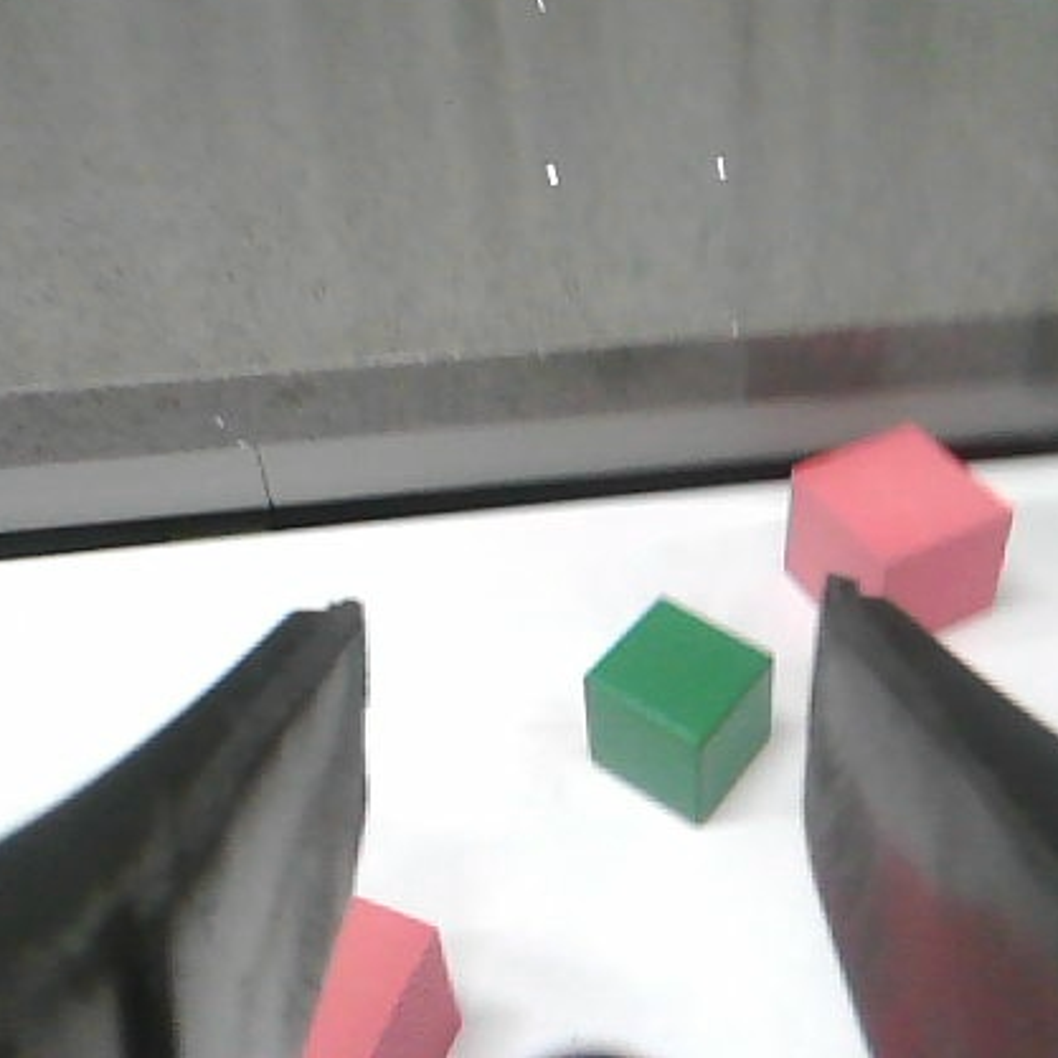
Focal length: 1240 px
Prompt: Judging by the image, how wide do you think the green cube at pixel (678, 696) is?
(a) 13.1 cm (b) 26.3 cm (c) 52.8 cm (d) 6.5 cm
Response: (d)

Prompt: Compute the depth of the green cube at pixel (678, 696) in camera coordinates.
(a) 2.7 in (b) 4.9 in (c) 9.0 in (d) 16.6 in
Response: (d)

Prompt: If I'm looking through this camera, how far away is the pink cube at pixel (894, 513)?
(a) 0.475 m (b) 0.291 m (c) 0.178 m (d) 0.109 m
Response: (a)

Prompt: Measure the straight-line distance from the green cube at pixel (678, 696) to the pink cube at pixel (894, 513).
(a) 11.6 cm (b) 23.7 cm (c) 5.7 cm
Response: (a)

